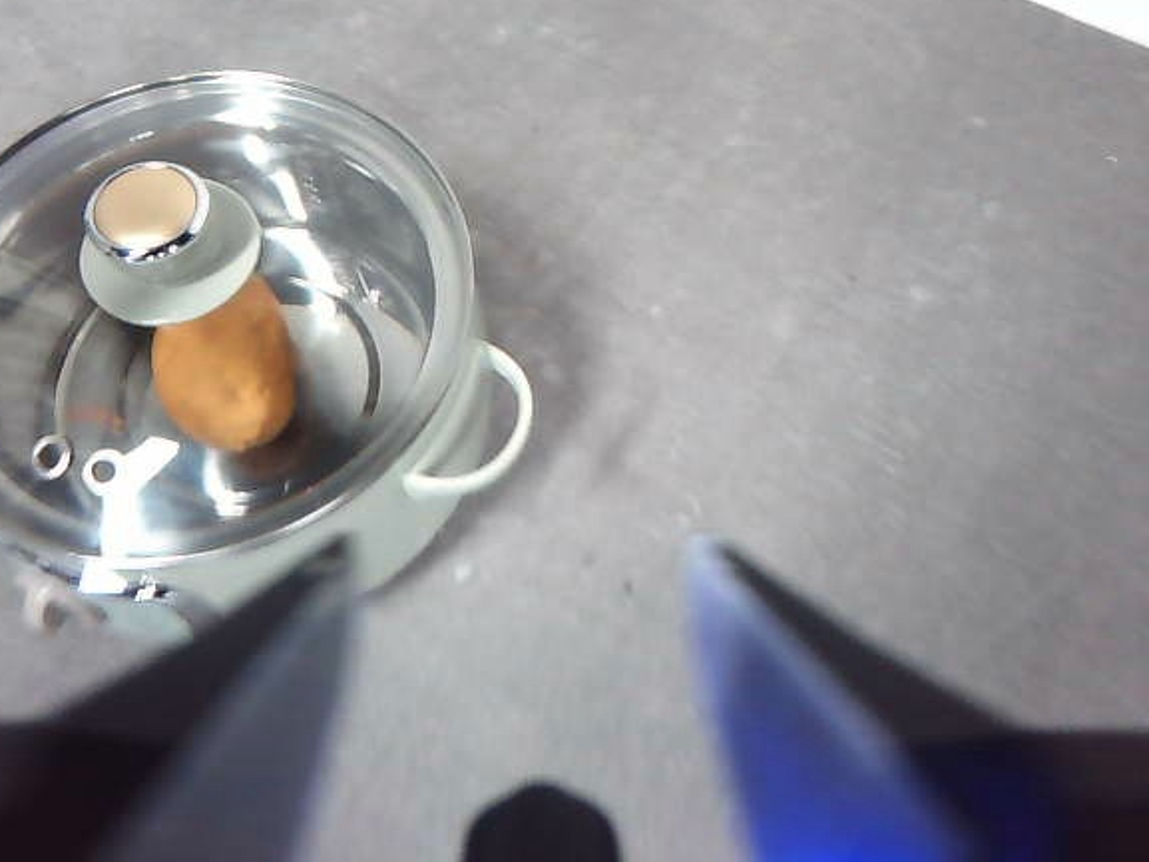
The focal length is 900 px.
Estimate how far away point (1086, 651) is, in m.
0.45
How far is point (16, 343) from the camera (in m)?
0.42
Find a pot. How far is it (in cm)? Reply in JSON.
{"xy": [474, 432], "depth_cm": 39.5}
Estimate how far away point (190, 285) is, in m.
0.35
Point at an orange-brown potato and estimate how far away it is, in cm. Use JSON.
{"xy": [228, 371], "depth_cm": 40.4}
